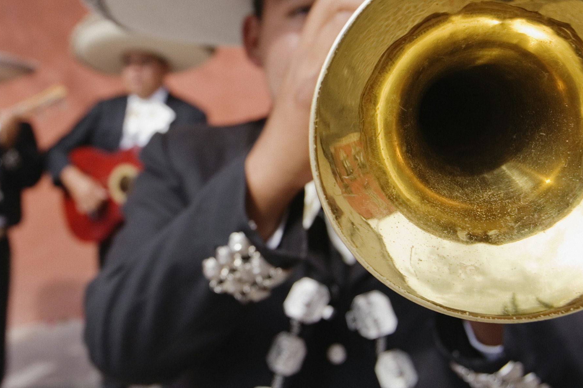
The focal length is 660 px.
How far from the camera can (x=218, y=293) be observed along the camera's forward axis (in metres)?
1.05

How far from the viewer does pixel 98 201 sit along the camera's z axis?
3505 millimetres

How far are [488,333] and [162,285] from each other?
52 cm

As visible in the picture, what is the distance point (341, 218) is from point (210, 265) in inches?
10.7

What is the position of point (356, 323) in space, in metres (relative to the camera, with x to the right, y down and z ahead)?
(0.11, 0.23, 1.24)

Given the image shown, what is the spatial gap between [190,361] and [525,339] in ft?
1.73

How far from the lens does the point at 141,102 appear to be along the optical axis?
12.5 feet

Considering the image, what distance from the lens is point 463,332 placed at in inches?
44.3

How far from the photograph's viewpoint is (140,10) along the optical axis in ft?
5.19

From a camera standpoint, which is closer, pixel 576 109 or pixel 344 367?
pixel 576 109

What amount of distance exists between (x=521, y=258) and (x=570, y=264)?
56 mm

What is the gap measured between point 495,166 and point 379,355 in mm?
399

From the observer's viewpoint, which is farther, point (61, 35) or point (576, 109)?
point (61, 35)

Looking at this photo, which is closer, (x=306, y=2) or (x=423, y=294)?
(x=423, y=294)

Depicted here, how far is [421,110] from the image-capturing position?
1.09 meters

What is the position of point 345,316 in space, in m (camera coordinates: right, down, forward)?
(0.09, 0.22, 1.26)

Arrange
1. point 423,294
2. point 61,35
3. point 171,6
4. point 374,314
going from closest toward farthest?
1. point 423,294
2. point 374,314
3. point 171,6
4. point 61,35

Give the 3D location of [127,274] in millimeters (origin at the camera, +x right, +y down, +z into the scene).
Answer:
(-285, 139, 1134)

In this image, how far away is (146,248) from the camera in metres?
1.13

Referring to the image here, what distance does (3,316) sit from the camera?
11.9 feet

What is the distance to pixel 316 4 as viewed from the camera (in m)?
0.92

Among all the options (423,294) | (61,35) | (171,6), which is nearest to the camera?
(423,294)

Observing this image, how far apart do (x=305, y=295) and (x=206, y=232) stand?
0.25 metres
